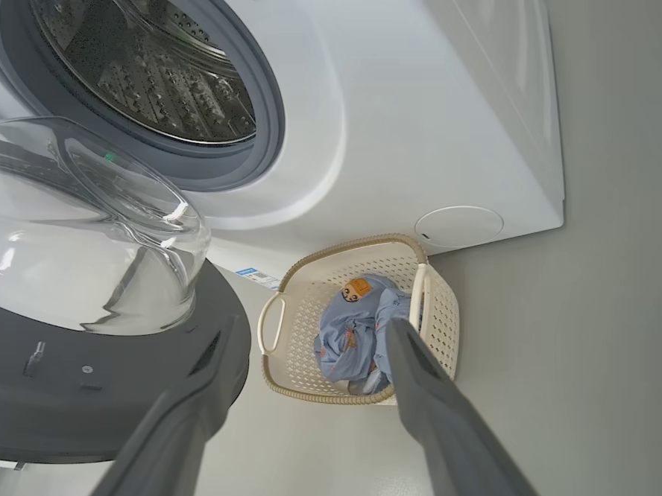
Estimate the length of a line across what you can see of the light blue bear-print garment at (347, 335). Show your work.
Real size: about 16.4 cm
Opposite edges: (334, 381), (366, 275)
Size in pixels = sqrt((366 - 334)^2 + (381 - 275)^2) = 111 px
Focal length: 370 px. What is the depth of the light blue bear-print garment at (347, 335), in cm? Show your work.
Distance = focal length * real size / size in pixels = 370 * 16.4 / 111 = 54.7 cm
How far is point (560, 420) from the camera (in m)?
0.38
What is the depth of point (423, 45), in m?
0.26
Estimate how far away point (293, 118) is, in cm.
38.0
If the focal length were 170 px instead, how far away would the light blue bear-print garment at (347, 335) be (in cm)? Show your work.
Distance = focal length * real size / size in pixels = 170 * 16.4 / 111 = 25.1 cm
